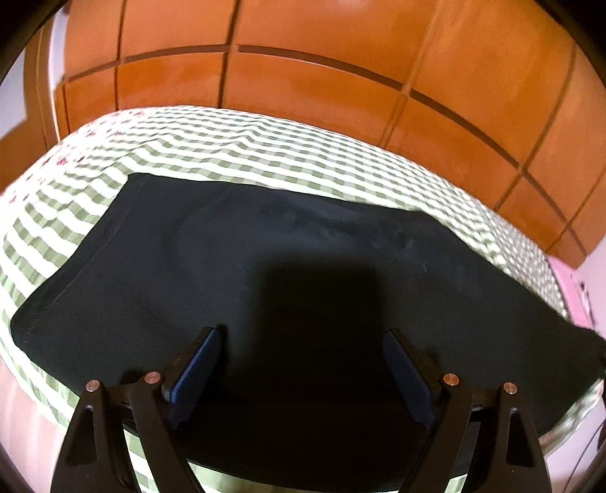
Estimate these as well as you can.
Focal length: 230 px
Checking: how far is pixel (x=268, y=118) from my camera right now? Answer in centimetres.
38.8 cm
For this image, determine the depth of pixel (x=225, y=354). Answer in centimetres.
10.9 cm
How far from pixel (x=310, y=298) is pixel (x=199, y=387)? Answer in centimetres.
8.1 cm
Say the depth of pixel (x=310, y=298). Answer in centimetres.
13.7 cm
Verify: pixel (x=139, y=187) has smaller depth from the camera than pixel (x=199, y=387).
no
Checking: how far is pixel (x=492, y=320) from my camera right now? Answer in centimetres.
15.0 cm
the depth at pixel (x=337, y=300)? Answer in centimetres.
14.0 cm
